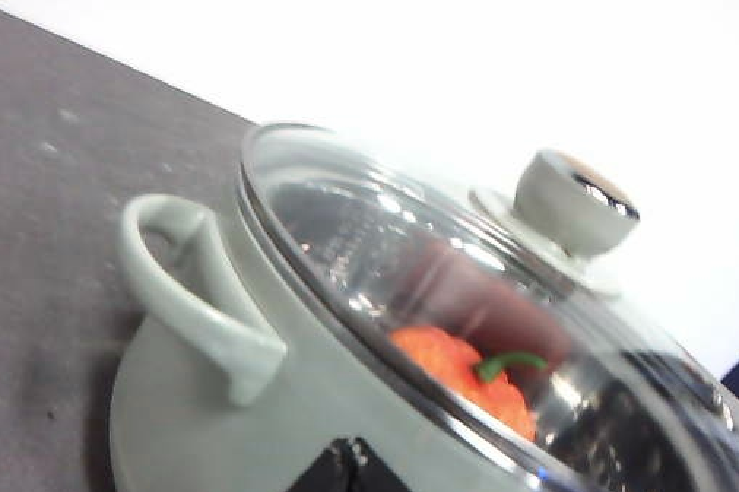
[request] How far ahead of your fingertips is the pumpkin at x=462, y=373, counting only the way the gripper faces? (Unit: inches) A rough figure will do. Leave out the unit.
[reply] 6
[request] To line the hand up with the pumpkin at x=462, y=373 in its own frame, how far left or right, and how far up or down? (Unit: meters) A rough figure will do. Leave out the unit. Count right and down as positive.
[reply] 0.05, 0.05
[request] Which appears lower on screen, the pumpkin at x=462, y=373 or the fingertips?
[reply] the fingertips
